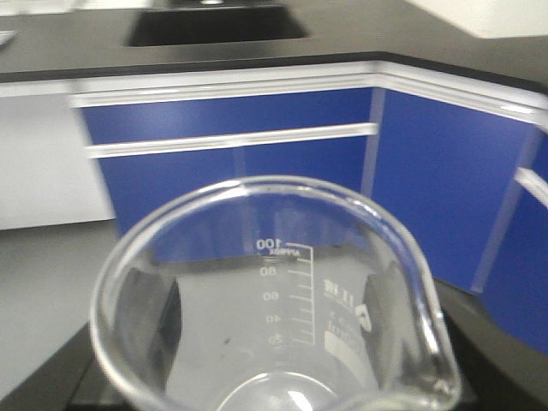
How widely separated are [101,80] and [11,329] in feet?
2.742

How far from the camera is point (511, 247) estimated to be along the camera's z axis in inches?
43.00

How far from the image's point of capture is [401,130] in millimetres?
1149

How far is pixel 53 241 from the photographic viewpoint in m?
1.600

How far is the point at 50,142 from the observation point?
4.621ft

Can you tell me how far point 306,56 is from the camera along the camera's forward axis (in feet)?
3.403

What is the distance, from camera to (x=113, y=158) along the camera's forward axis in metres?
1.127

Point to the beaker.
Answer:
(274,299)

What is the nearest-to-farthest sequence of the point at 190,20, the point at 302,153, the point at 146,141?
1. the point at 146,141
2. the point at 302,153
3. the point at 190,20

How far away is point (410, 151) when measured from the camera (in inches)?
45.82

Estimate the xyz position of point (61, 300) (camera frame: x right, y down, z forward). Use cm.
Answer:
(-69.3, 35.5, 136.9)

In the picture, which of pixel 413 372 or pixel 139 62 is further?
pixel 139 62

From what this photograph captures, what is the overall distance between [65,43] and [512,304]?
1367 millimetres

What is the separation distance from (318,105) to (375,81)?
0.159 metres

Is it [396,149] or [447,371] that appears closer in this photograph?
[447,371]

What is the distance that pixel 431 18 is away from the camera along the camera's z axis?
1273mm

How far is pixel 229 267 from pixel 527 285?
44.84 inches

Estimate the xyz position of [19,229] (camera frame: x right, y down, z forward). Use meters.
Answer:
(-1.001, 0.152, 1.656)
